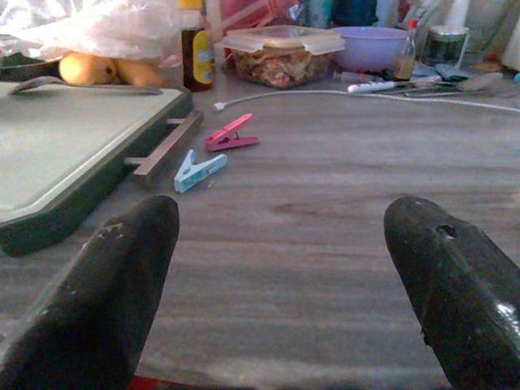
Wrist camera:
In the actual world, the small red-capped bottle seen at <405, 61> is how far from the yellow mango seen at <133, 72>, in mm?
377 mm
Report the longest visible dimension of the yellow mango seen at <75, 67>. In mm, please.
71 mm
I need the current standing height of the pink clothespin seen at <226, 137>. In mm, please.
22 mm
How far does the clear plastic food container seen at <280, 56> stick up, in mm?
64 mm
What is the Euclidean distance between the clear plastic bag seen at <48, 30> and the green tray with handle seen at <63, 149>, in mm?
226 mm
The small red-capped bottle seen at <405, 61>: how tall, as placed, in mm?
78 mm
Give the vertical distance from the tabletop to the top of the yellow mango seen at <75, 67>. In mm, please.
47 mm
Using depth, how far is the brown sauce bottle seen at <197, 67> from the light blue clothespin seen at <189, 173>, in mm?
253 mm
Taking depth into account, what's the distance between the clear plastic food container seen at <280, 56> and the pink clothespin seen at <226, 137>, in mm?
198 mm
